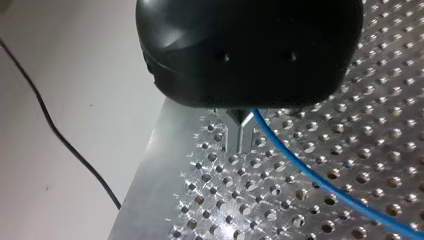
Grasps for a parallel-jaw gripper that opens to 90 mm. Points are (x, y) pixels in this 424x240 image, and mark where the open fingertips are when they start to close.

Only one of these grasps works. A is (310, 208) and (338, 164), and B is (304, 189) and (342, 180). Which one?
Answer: A

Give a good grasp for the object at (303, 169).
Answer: [[247, 151], [367, 155]]

